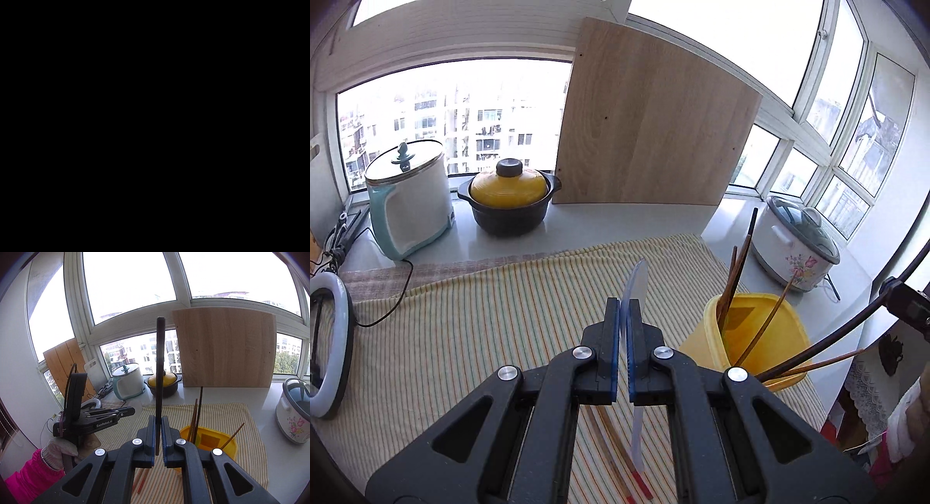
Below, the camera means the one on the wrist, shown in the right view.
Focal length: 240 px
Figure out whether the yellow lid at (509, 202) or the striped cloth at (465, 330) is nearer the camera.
The striped cloth
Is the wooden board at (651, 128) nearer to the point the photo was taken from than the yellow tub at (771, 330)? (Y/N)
N
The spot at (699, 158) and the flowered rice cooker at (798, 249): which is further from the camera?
The spot at (699, 158)
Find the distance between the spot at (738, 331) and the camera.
28.1cm
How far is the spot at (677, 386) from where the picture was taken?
6.3cm
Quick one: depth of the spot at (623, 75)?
37.7cm
